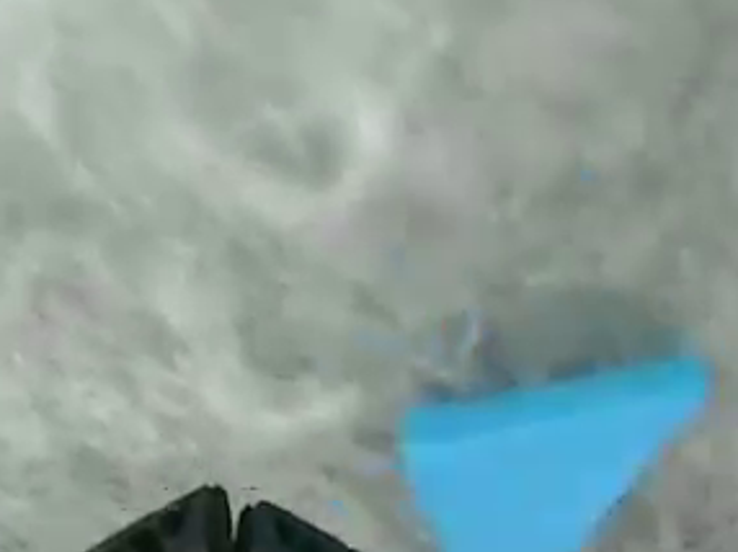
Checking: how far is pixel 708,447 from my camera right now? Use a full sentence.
By my estimate, pixel 708,447 is 14.2 cm from the camera.
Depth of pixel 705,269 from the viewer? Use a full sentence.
Pixel 705,269 sits 13.0 cm from the camera.
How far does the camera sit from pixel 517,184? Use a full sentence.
The range from the camera to pixel 517,184 is 12.7 cm.
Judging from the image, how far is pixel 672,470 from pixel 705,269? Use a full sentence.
The real-world distance between pixel 672,470 and pixel 705,269 is approximately 2.8 cm.
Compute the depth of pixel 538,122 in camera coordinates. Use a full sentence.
Seen from the camera, pixel 538,122 lies at a depth of 12.3 cm.
